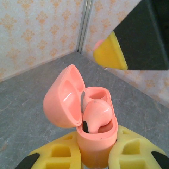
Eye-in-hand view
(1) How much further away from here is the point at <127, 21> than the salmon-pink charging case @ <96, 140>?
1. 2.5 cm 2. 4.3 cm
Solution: 2
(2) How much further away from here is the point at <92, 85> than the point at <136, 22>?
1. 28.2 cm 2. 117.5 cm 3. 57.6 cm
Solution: 3
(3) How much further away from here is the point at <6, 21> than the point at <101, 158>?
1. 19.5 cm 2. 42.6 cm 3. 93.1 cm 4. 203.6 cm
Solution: 2
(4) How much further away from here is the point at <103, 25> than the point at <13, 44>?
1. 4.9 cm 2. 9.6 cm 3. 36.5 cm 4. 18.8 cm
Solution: 4
